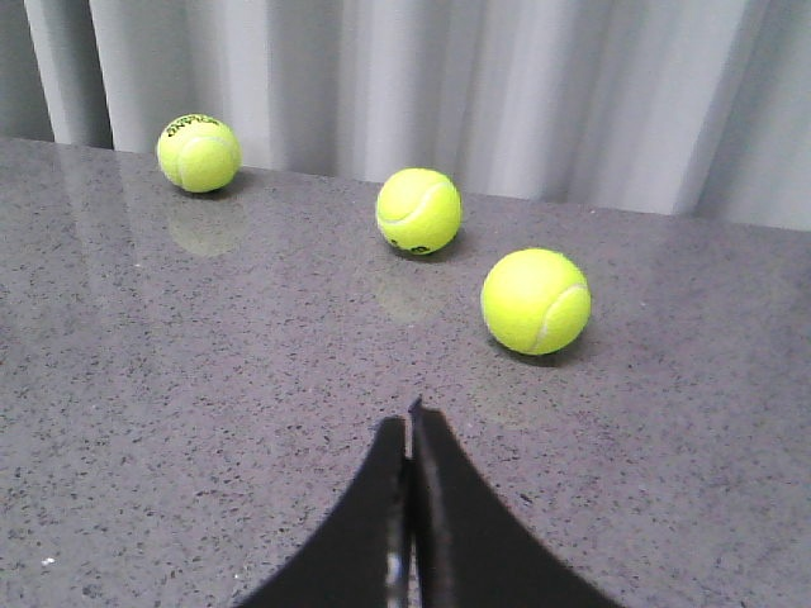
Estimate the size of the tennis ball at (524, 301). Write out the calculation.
True size ≈ 6.5 cm
Endpoints: (480, 301), (589, 301)
Apparent size = 589 − 480 = 109 px
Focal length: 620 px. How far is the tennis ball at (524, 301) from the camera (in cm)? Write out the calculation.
Depth = focal length × true size ÷ apparent size = 620 × 6.5 ÷ 109 = 37.0 cm
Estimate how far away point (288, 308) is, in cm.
42.4
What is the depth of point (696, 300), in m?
0.474
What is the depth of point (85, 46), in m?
0.606
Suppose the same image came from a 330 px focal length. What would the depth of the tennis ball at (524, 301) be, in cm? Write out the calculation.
Depth = focal length × true size ÷ apparent size = 330 × 6.5 ÷ 109 = 19.7 cm
